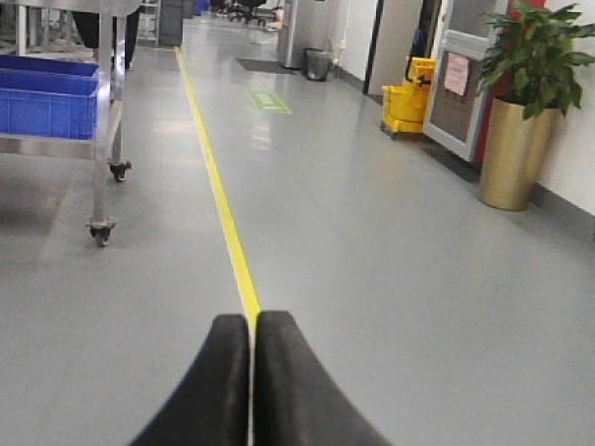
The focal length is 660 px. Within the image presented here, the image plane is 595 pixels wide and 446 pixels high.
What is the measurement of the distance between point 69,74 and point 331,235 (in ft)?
4.06

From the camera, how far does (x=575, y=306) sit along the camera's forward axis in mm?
2463

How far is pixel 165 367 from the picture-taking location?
1735 millimetres

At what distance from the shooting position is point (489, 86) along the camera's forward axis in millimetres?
3422

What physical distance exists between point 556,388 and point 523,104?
5.677 ft

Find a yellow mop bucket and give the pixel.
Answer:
(411, 106)

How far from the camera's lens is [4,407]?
150.4 centimetres

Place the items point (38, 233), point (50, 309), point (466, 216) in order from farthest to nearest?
1. point (466, 216)
2. point (38, 233)
3. point (50, 309)

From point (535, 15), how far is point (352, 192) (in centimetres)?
116.4

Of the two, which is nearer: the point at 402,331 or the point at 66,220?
the point at 402,331

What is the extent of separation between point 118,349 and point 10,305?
38.6 centimetres

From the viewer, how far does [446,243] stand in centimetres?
286.8

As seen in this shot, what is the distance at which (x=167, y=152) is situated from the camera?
3546 mm

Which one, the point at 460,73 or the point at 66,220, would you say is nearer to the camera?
the point at 66,220

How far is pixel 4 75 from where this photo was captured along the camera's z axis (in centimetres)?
235.3

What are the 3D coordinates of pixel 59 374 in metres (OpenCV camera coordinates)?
(-0.589, 0.376, 1.641)

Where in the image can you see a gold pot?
(515, 155)

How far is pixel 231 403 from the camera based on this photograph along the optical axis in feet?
0.28

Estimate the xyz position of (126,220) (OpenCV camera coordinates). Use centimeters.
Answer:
(-67.1, -0.7, 258.8)
